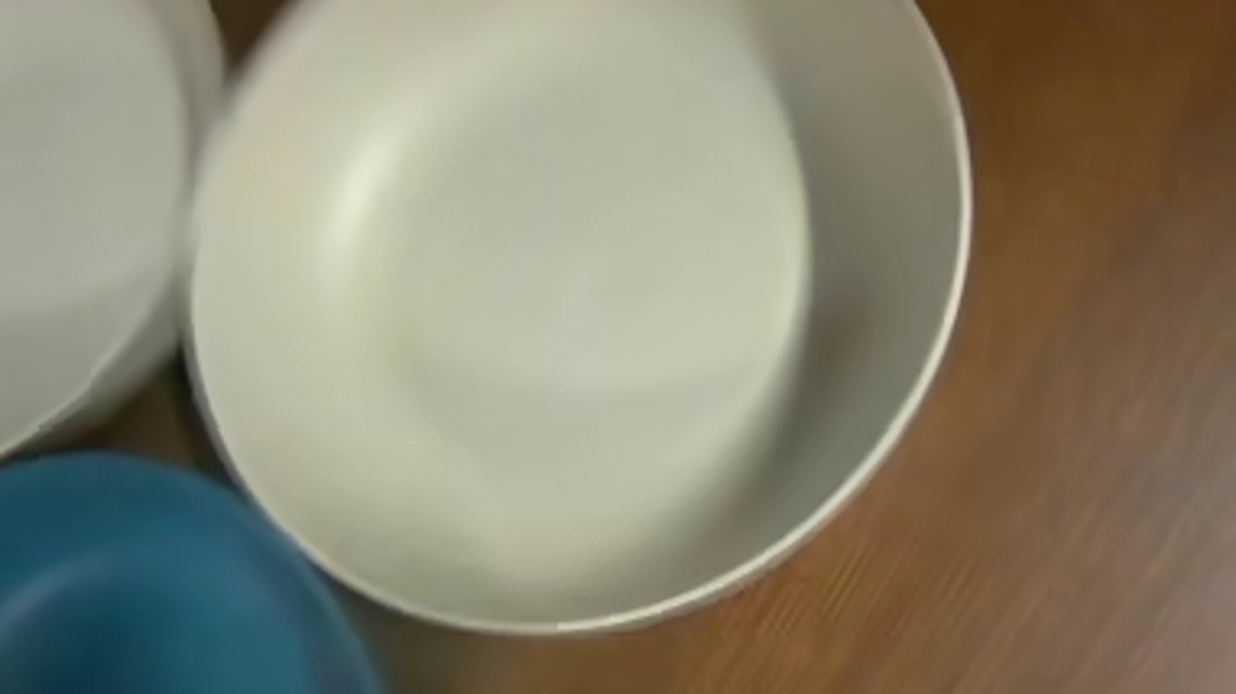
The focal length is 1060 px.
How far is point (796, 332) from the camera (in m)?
0.290
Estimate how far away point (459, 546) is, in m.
0.289
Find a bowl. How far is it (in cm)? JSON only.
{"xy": [585, 179], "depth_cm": 31.6}
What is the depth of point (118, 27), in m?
0.370
